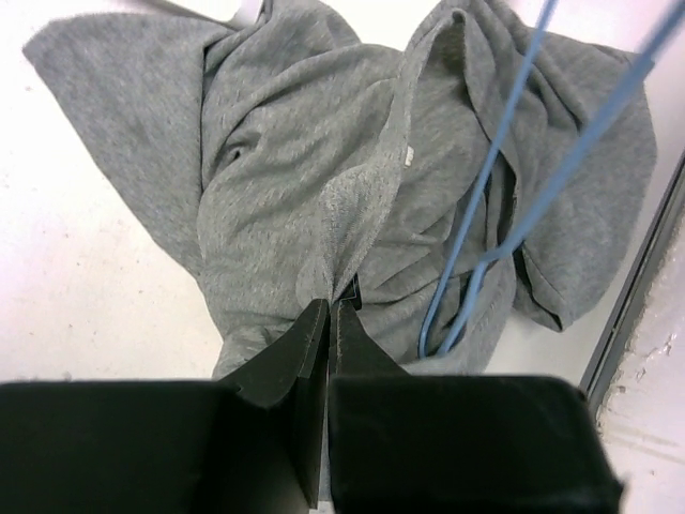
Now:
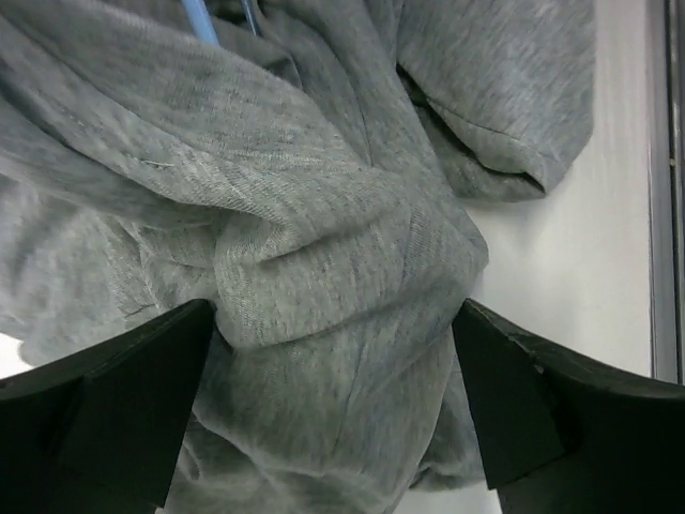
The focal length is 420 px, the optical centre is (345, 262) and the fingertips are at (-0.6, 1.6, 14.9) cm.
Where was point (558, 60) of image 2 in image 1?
[599, 269]
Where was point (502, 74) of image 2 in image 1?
[571, 262]
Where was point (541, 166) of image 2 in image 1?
[566, 317]
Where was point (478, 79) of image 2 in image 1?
[559, 257]
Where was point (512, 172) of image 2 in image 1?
[548, 311]
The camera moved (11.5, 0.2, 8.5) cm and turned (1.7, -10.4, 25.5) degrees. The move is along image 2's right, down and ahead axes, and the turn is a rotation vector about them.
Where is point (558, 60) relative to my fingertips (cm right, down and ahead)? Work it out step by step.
Match in image 1: (599, 269)
Lens distortion: small
Corrected for the turn = (599, 269) rotated by (-1.7, 10.4, -25.5) degrees = (690, 140)
Shift in x = 690 - 558 = 132 px
Pixels from centre = 690 - 345 = 345 px
Depth = (focal length * move right - pixels from centre * move ahead) / shift = (420 * 11.5 - 345 * 8.5) / 132 = (4830 - 2932.5) / 132 = 1897.5 / 132 = 14.4 cm
Right of the camera = (x - centre x) * depth / focal length = (558 - 345) * 14.4 / 420 = 7.3 cm
Down from the camera = (y - centre y) * depth / focal length = (60 - 262) * 14.4 / 420 = -6.9 cm
Offset = (right, down, depth) - fingertips = (7.3, -6.9, 14.4) - (-0.6, 1.6, 14.9) = (7.9, -8.5, -0.5) cm
Is that point where the fingertips would close? no
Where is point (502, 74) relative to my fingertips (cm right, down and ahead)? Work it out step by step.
Match in image 1: (571, 262)
Lens distortion: small
Corrected for the turn = (571, 262) rotated by (-1.7, 10.4, -25.5) degrees = (655, 148)
Shift in x = 655 - 502 = 153 px
Pixels from centre = 655 - 345 = 310 px
Depth = (focal length * move right - pixels from centre * move ahead) / shift = (420 * 11.5 - 310 * 8.5) / 153 = (4830 - 2635) / 153 = 2195 / 153 = 14.3 cm
Right of the camera = (x - centre x) * depth / focal length = (502 - 345) * 14.3 / 420 = 5.3 cm
Down from the camera = (y - centre y) * depth / focal length = (74 - 262) * 14.3 / 420 = -6.4 cm
Offset = (right, down, depth) - fingertips = (5.3, -6.4, 14.3) - (-0.6, 1.6, 14.9) = (5.9, -8.0, -0.6) cm
Is that point where the fingertips would close? no
